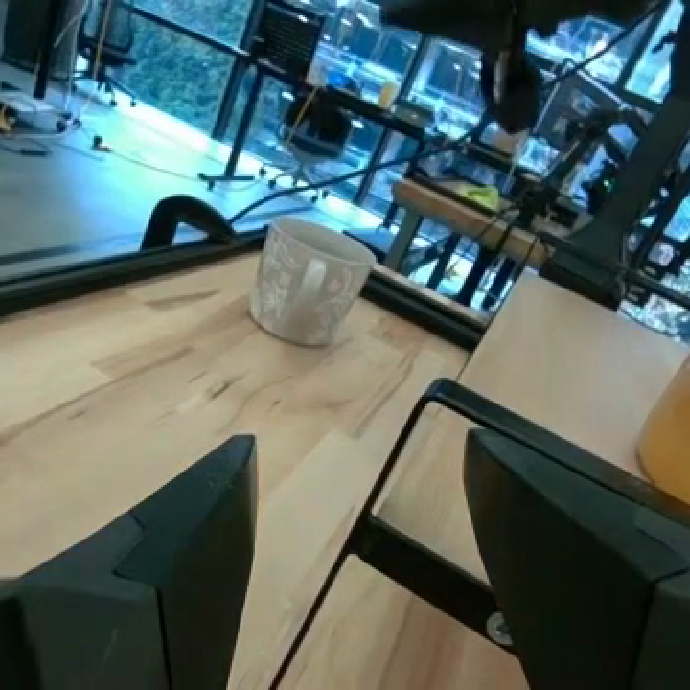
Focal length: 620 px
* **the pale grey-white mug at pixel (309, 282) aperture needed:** 9 centimeters.
